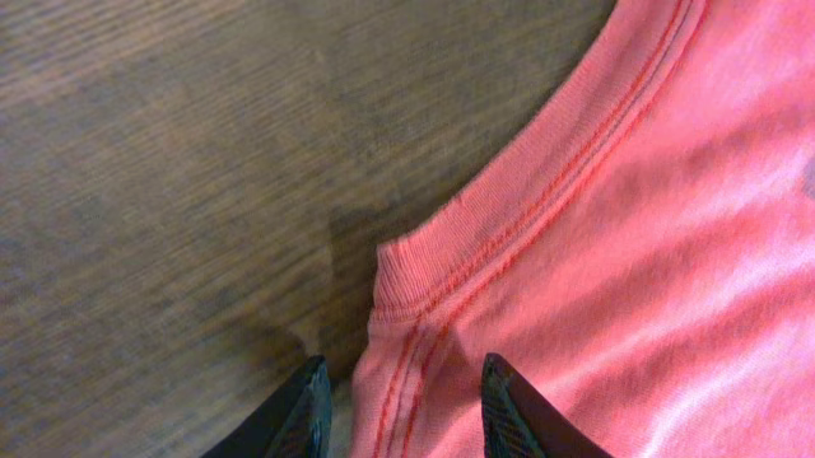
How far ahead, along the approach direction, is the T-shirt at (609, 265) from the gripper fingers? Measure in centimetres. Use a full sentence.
In the gripper's forward direction, the gap from the tips to the T-shirt at (609, 265) measures 2.4 cm.
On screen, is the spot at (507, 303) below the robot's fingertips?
No.
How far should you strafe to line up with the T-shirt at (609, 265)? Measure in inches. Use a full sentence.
The left/right displacement of the T-shirt at (609, 265) relative to the tool tip is 2.1 in to the right.
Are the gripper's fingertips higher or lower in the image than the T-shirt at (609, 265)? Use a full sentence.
The gripper's fingertips are lower in the image.
